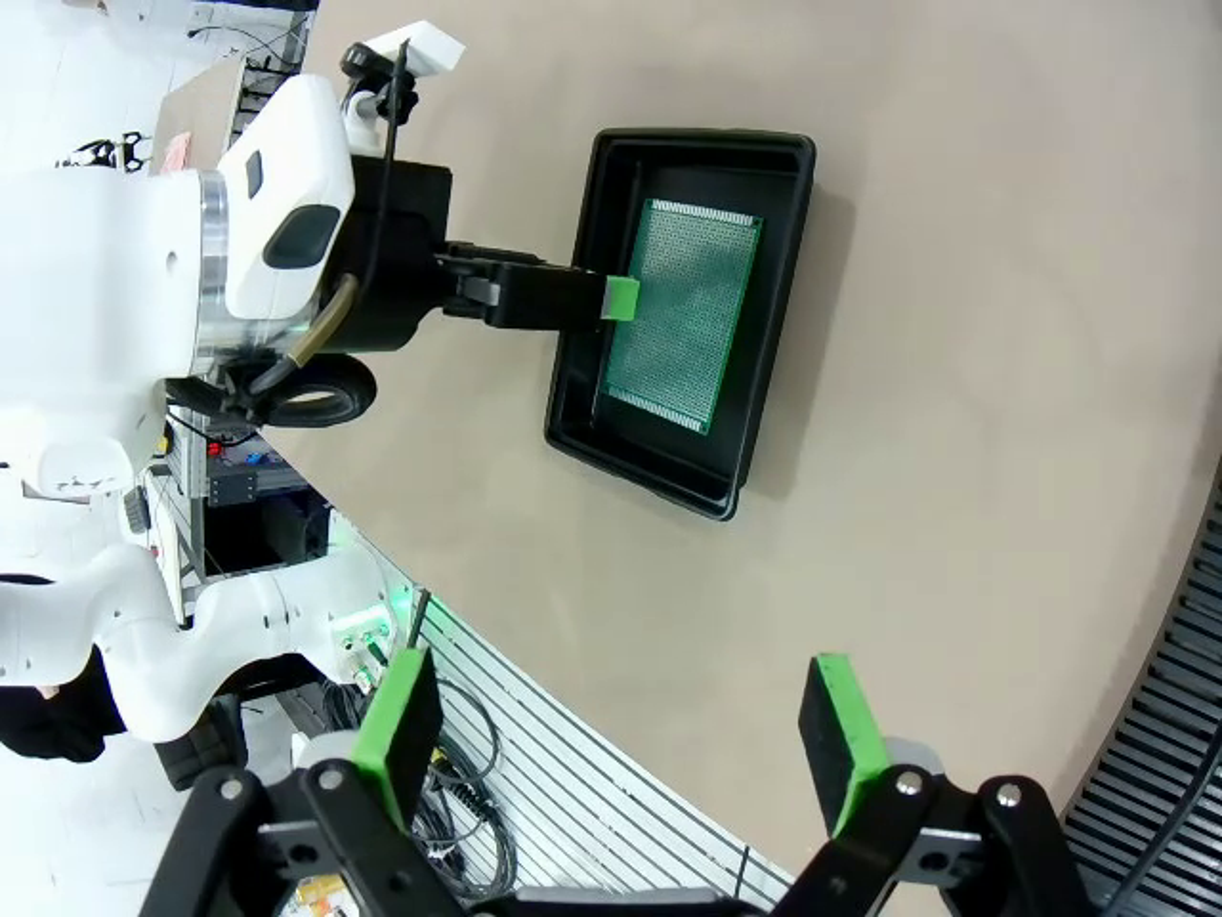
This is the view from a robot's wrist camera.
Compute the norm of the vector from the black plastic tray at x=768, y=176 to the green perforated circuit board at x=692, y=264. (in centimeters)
6.6 centimeters
